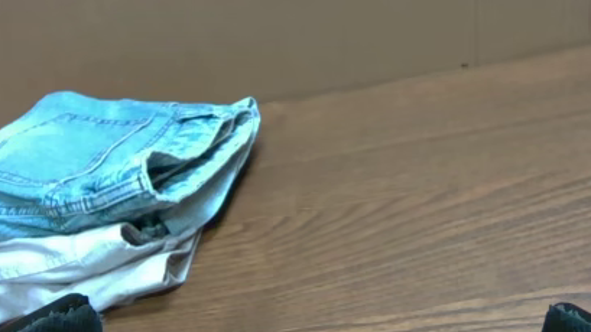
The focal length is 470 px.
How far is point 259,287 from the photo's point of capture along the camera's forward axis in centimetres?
34.6

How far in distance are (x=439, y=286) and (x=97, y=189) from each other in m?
0.245

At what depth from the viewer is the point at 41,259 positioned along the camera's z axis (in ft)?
1.142

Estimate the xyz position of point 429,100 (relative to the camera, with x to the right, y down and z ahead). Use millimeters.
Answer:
(159, -77, 544)

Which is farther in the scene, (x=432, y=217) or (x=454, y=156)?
(x=454, y=156)

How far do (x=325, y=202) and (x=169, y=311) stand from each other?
15.4 centimetres

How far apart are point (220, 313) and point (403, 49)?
411 mm

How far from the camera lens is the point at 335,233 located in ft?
1.241

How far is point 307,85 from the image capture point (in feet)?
2.055

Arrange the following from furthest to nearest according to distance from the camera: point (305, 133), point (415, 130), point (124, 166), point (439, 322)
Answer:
point (305, 133) > point (415, 130) > point (124, 166) > point (439, 322)

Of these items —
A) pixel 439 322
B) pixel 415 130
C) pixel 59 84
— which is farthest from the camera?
pixel 59 84

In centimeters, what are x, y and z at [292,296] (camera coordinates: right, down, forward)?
(-0.2, 9.1, 33.1)

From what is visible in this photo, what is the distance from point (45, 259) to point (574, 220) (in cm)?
38.4

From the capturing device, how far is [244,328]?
317 millimetres

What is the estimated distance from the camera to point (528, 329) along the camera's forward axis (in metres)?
0.267

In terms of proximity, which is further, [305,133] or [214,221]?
[305,133]

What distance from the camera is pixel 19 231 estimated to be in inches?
14.36

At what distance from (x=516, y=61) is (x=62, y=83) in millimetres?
600

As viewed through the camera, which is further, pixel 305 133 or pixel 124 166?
pixel 305 133

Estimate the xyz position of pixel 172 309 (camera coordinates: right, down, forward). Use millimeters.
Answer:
(-88, 104, 347)

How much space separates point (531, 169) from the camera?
1.283ft

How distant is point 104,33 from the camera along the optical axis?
1.985 feet

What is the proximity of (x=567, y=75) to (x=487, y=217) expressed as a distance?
27.7cm
